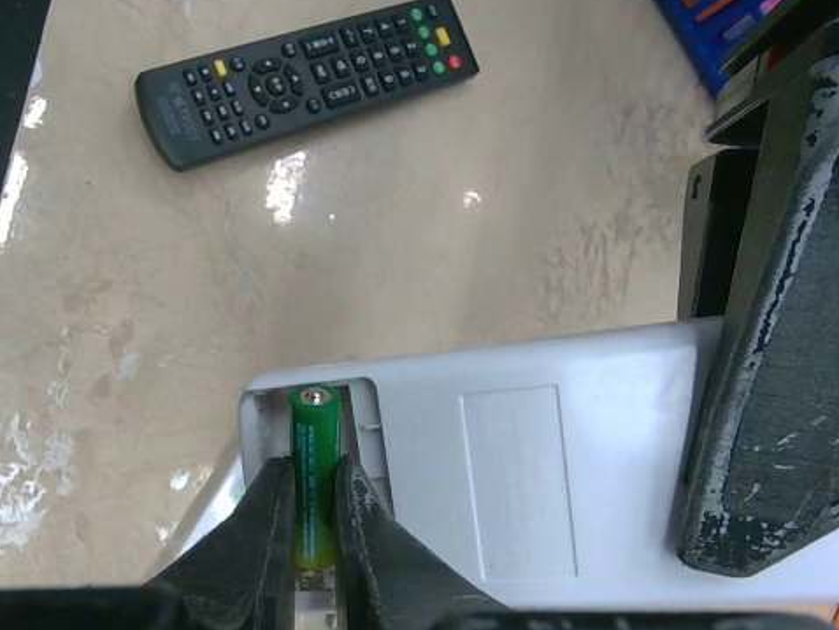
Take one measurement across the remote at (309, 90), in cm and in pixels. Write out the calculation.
Physical span ≈ 4.6 cm
Opposite edges: (291, 34), (320, 124)
Span in the image = sqrt((320 - 291)^2 + (124 - 34)^2) = 95 px
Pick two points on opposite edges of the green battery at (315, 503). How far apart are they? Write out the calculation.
Physical span ≈ 3.8 cm
Opposite edges: (315, 385), (315, 569)
Span in the image = 569 - 385 = 184 px
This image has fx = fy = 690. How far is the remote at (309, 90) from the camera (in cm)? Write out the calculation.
Distance from the camera = focal length * physical span / span in the image = 690 * 4.6 / 95 = 33.4 cm
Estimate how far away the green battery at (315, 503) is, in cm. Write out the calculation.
Distance from the camera = focal length * physical span / span in the image = 690 * 3.8 / 184 = 14.2 cm
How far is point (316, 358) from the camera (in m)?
0.353
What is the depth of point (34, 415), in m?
0.312
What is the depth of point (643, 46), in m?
0.423
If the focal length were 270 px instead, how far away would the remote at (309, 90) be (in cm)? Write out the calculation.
Distance from the camera = focal length * physical span / span in the image = 270 * 4.6 / 95 = 13.1 cm
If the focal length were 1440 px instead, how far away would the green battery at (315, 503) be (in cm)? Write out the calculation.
Distance from the camera = focal length * physical span / span in the image = 1440 * 3.8 / 184 = 29.7 cm
